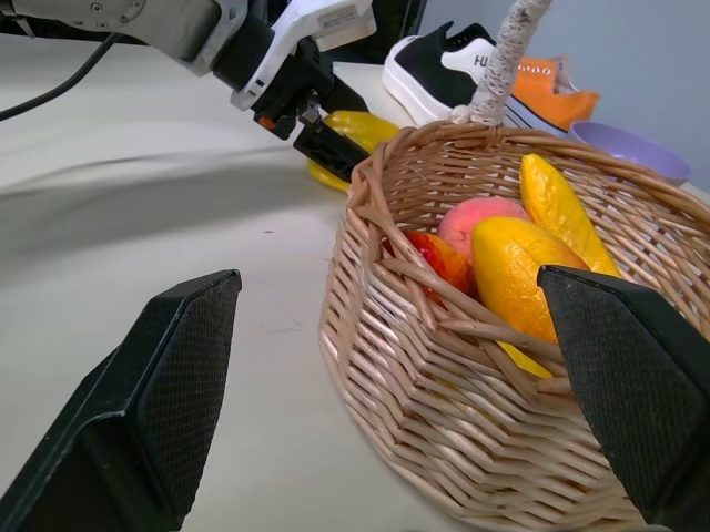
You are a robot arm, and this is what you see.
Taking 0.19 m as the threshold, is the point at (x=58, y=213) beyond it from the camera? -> yes
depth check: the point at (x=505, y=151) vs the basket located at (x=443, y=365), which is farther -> That's the point at (x=505, y=151).
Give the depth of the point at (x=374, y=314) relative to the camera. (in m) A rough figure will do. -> Estimated at 0.17 m.
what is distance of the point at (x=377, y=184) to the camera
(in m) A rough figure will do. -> It's roughly 0.18 m from the lens.
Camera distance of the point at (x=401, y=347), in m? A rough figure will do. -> About 0.16 m.
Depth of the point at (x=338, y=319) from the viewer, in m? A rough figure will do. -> About 0.21 m from the camera.
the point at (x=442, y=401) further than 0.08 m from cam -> yes
